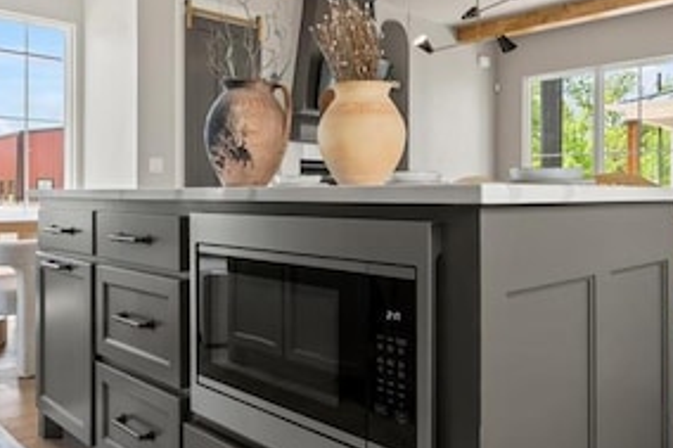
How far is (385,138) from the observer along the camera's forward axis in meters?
1.58

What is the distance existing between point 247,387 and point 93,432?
0.86 metres

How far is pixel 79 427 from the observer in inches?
85.2

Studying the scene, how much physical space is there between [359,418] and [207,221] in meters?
0.58

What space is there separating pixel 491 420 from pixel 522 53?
851cm

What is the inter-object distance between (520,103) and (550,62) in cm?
65

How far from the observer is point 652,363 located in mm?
1619

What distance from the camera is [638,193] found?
146cm

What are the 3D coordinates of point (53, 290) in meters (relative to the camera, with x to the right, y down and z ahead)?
(-1.00, 0.23, 2.31)

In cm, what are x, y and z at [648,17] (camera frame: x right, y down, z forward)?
(348, -235, 770)

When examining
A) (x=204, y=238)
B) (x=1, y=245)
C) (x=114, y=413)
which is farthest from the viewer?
(x=1, y=245)

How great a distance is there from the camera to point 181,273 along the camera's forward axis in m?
1.71

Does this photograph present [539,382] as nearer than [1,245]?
Yes

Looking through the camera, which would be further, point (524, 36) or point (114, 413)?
point (524, 36)

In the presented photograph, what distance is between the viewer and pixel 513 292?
3.75 ft

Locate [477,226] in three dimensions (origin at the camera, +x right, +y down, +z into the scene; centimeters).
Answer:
(22, 0, 107)

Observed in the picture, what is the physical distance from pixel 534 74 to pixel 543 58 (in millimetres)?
242

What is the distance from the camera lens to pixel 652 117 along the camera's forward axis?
802cm

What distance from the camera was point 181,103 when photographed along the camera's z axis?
569 centimetres

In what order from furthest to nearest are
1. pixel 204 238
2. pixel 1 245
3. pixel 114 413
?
pixel 1 245 > pixel 114 413 > pixel 204 238

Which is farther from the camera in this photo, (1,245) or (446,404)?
(1,245)

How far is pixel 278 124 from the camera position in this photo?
179 centimetres

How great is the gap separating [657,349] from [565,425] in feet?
1.56
